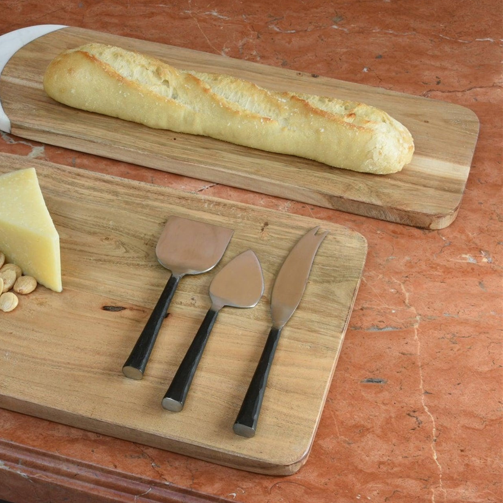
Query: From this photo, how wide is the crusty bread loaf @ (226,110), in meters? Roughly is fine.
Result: My estimate is 0.06 meters.
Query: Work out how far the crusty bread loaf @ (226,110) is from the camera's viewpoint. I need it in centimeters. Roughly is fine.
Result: Around 116 centimeters.
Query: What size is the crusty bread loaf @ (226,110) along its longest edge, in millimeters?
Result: It's 343 millimeters long.
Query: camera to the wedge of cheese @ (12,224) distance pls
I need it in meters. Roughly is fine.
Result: It's about 1.02 meters away.
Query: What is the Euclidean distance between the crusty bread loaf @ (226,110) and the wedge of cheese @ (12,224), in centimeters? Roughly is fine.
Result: About 25 centimeters.
